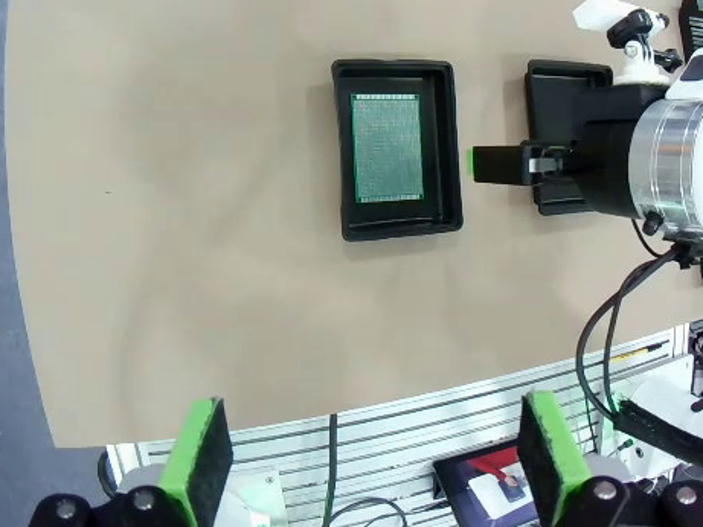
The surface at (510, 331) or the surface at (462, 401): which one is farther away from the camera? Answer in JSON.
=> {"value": "surface at (462, 401)"}
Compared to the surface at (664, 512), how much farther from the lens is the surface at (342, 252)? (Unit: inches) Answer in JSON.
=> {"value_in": 20.2}
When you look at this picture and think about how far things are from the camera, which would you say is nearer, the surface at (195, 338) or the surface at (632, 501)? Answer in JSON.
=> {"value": "surface at (632, 501)"}
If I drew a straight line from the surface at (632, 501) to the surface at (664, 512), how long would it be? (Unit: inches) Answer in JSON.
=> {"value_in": 0.3}
